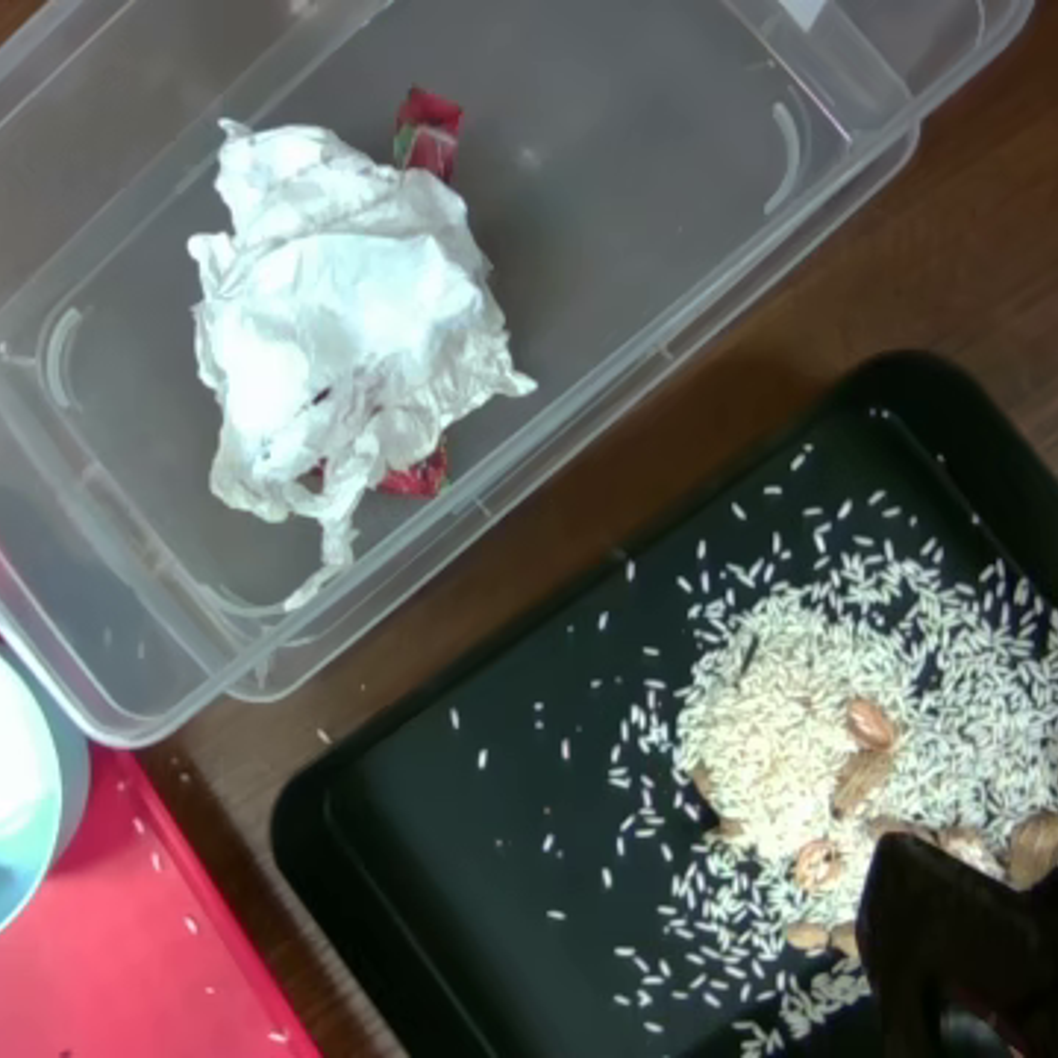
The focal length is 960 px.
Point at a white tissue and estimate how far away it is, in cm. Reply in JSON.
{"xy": [348, 318], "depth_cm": 31.2}
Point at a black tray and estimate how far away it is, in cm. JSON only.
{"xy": [421, 871], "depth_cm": 35.0}
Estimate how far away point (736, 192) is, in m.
0.340
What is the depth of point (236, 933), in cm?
34.5
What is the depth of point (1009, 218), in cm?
32.8
